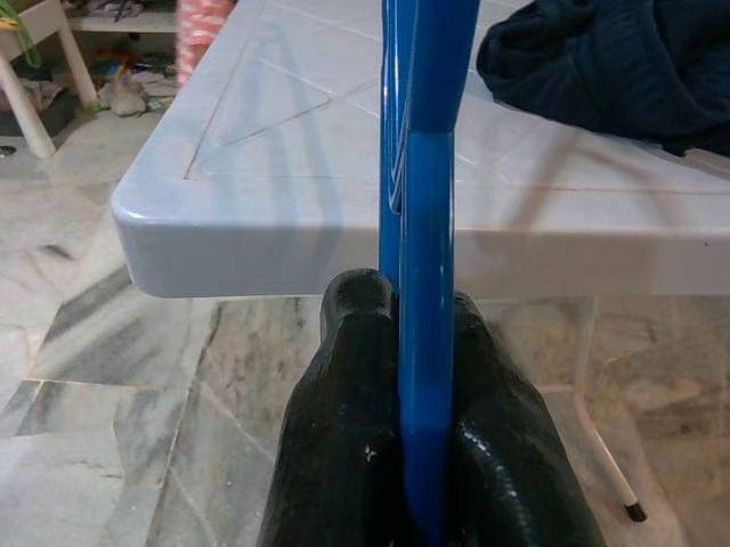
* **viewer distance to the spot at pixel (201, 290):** 20 cm
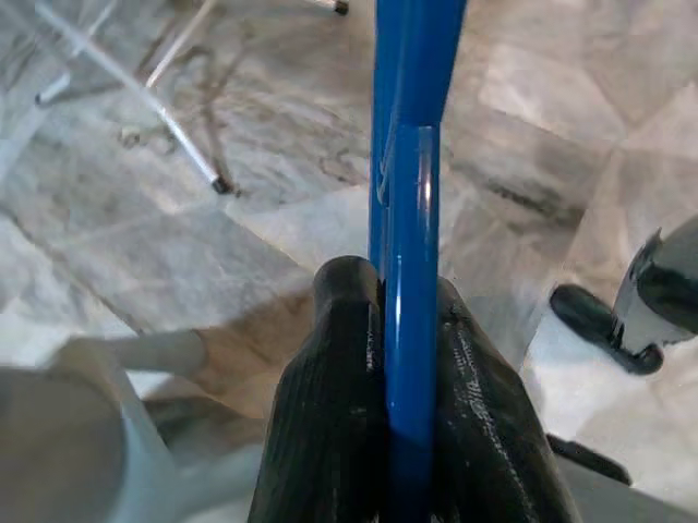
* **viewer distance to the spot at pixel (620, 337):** 69 cm
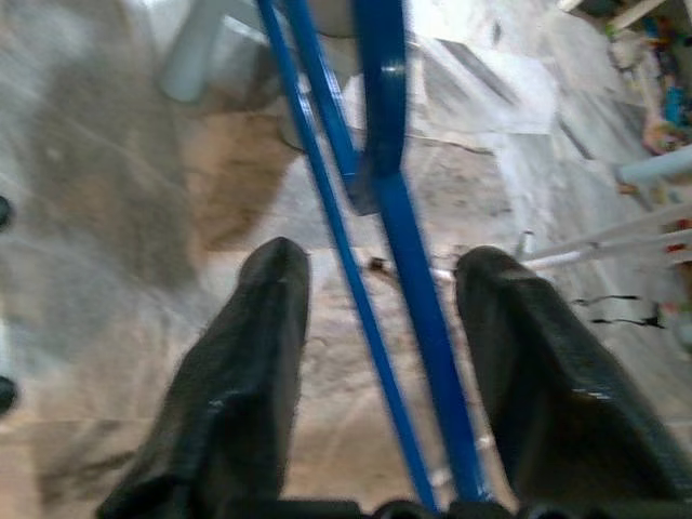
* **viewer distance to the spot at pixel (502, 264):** 9 cm
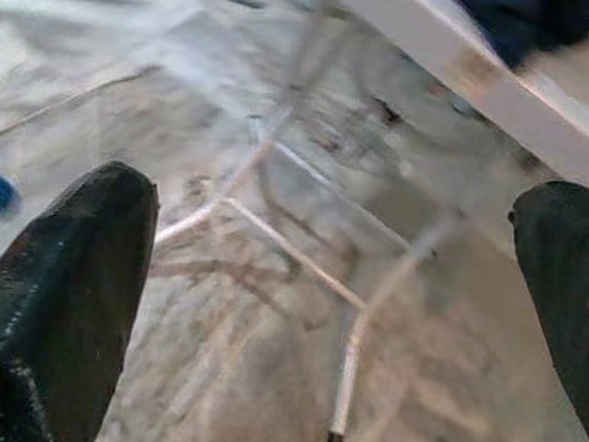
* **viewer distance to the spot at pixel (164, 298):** 101 cm
